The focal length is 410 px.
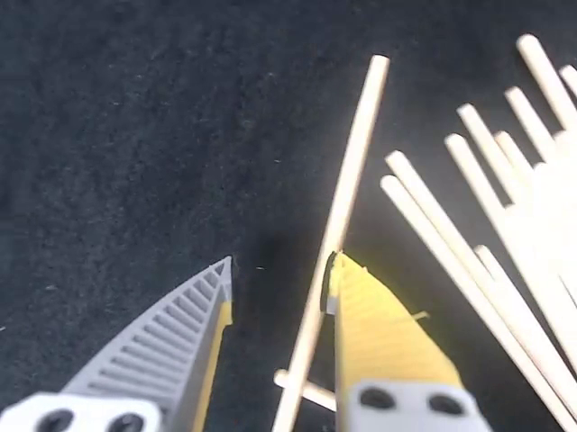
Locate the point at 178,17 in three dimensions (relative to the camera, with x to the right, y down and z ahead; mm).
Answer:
(-32, -63, 133)

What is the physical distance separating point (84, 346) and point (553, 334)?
17.1 centimetres

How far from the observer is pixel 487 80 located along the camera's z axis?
5.63 inches

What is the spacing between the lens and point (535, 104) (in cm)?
14.5

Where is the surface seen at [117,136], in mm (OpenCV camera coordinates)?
(-53, -24, 136)

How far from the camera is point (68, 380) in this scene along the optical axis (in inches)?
5.66

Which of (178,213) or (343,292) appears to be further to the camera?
(178,213)

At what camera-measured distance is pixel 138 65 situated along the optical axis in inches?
5.28

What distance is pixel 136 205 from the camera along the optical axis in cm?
13.8

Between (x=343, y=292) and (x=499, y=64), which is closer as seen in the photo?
(x=343, y=292)

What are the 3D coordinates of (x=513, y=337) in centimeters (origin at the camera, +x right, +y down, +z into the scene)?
(8.8, 4.8, 15.4)

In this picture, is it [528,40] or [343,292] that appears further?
[528,40]

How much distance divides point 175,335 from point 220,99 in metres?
0.078

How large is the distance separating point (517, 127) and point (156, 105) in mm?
125

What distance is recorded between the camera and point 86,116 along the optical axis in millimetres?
135

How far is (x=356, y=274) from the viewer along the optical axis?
4.75 inches

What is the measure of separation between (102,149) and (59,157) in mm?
14

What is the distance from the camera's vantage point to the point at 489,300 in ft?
0.497

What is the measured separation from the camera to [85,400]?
0.241ft

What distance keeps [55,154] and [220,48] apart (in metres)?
0.064
